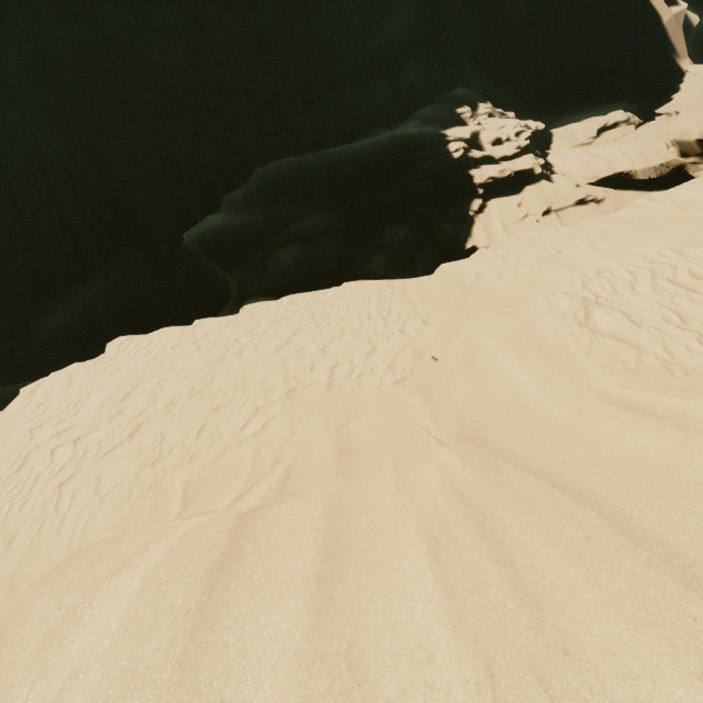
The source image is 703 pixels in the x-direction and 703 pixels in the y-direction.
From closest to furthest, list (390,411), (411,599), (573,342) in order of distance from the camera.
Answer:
1. (411,599)
2. (573,342)
3. (390,411)

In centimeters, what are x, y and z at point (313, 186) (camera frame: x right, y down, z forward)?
(-196, -855, 1819)

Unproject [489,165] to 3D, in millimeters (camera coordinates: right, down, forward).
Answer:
(6747, -9112, 17203)

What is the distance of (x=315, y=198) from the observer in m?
18.1

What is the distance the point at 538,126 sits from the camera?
19391mm

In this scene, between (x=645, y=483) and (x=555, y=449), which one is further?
(x=555, y=449)

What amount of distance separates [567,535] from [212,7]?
2410cm

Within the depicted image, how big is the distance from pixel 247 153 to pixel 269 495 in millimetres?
20402

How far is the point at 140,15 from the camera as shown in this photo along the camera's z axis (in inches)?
654

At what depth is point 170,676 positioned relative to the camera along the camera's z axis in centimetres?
170

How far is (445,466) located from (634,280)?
3.81 metres

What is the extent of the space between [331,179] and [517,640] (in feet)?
64.1

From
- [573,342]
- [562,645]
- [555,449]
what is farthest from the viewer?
[573,342]

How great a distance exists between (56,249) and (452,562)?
82.6 ft

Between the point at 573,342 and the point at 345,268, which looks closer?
the point at 573,342

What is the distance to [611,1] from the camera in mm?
19734

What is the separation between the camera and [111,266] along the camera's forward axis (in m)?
20.0

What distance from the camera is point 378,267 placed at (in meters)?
16.7

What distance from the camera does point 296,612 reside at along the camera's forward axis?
1800mm

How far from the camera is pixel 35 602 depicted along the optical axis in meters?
2.39

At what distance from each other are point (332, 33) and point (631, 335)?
2282 centimetres

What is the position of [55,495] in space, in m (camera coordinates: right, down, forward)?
(-4.83, 2.36, 5.74)
